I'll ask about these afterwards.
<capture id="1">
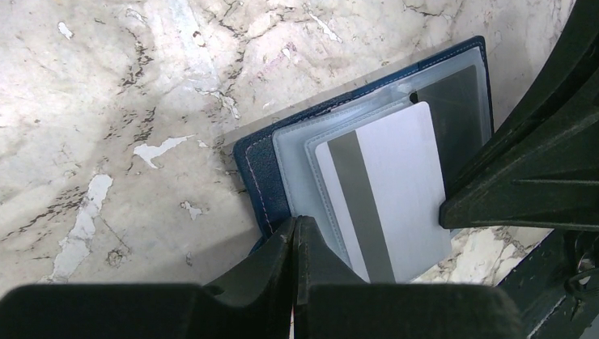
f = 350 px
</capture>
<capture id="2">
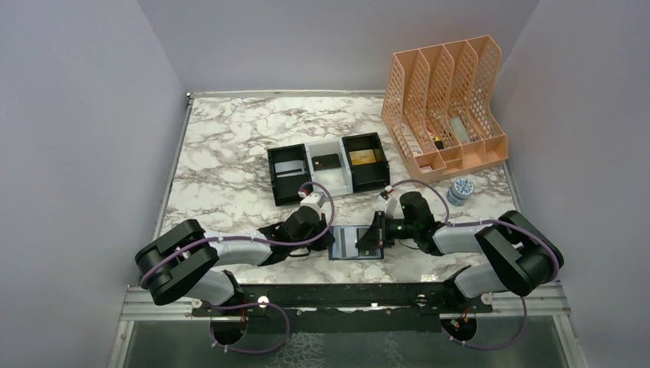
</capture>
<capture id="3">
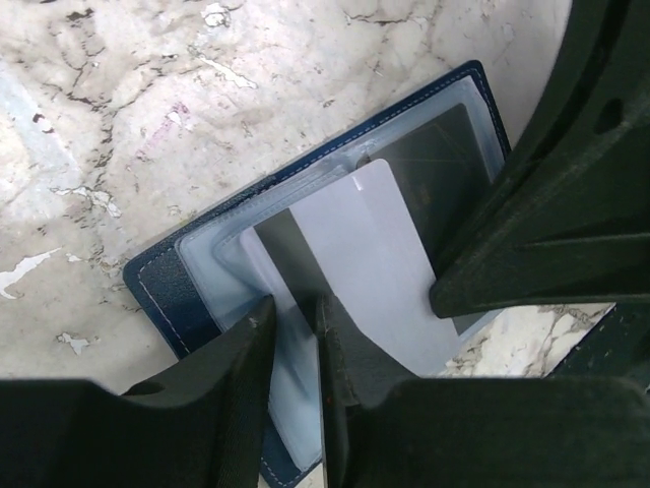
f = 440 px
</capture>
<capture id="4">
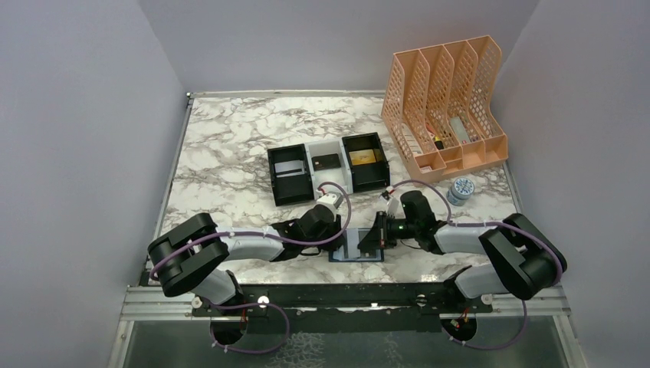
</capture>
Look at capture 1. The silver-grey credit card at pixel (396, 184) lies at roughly 0.159m from the camera.
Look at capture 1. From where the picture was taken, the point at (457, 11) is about 0.196m away.
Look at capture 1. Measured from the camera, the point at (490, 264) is 0.237m away.
